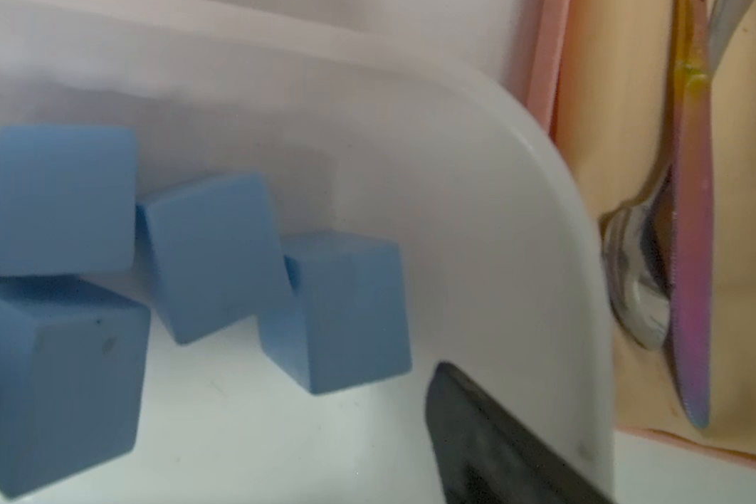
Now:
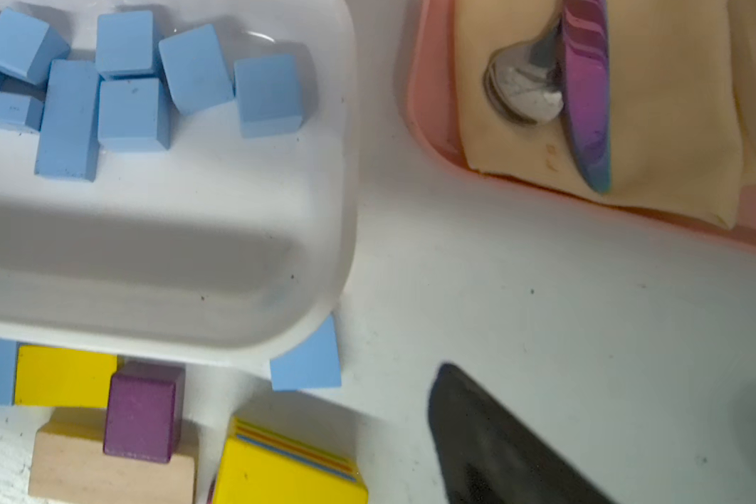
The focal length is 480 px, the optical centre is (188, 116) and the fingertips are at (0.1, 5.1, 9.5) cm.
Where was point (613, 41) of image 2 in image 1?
[717, 223]
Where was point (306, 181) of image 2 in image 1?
[364, 415]
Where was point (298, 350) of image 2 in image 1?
out of view
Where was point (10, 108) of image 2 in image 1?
out of view
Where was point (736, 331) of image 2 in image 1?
out of view
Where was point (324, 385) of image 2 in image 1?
out of view
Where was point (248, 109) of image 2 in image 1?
[326, 362]
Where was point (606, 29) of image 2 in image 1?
[715, 204]
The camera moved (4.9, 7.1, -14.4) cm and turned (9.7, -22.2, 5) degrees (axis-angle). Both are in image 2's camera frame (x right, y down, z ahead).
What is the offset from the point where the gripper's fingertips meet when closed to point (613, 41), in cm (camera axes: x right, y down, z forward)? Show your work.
In image 1: (717, 223)
Lens distortion: small
With the camera's turn undone = (717, 223) rotated by (-9.7, 22.2, -5) degrees = (1642, 361)
Shift in x = 1642 - 613 = 1029 px
Pixels from centre = 1642 - 188 = 1454 px
Depth = (focal length * move right - pixels from centre * move ahead) / shift = (480 * 4.9 - 1454 * (-14.4)) / 1029 = (2352 - (-20937.6)) / 1029 = 23289.6 / 1029 = 22.6 cm
Right of the camera ≈ 20.1 cm
Down from the camera ≈ -3.3 cm
Offset = (right, down, depth) - fingertips = (20.1, -3.3, 22.6) - (0.1, 5.1, 9.5) = (20.0, -8.4, 13.1) cm
Would closing now pinch that exact spot? no
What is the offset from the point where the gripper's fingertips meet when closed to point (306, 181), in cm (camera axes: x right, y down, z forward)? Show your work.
In image 1: (364, 415)
Lens distortion: small
With the camera's turn undone = (364, 415) rotated by (-9.7, 22.2, -5) degrees = (732, 634)
Shift in y = 634 - 181 = 453 px
Pixels from centre = 634 - 116 = 518 px
Depth = (focal length * move down - pixels from centre * move ahead) / shift = (480 * 7.1 - 518 * (-14.4)) / 453 = (3408 - (-7459.2)) / 453 = 10867.2 / 453 = 24.0 cm
Right of the camera ≈ 5.9 cm
Down from the camera ≈ 3.0 cm
Offset = (right, down, depth) - fingertips = (5.9, 3.0, 24.0) - (0.1, 5.1, 9.5) = (5.8, -2.1, 14.5) cm
Would closing now pinch that exact spot? no
